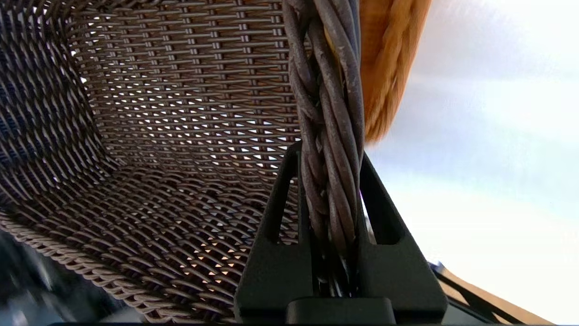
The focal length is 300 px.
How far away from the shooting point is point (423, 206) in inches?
13.02

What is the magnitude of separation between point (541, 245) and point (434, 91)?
18.3cm

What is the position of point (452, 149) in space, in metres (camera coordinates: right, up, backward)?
(0.159, 0.013, -0.290)

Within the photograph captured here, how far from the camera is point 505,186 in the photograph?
0.914 ft

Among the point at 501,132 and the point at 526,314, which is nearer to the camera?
the point at 501,132

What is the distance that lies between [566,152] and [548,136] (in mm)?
20

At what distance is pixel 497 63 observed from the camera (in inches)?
9.57

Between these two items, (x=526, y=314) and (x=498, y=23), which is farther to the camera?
(x=526, y=314)

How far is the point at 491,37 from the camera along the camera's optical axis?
0.24 meters

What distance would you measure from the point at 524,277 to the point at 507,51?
22.9cm

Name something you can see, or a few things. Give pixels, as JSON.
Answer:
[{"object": "orange-tan basket", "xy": [388, 64]}]

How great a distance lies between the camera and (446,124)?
283 mm

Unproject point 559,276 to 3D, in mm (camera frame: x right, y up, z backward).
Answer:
(263, -111, -288)

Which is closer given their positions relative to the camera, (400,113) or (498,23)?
(498,23)

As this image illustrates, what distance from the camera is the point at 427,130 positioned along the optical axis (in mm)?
294

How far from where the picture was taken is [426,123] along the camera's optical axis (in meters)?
0.29

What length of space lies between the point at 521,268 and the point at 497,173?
0.11 metres

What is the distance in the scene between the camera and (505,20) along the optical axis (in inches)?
9.03
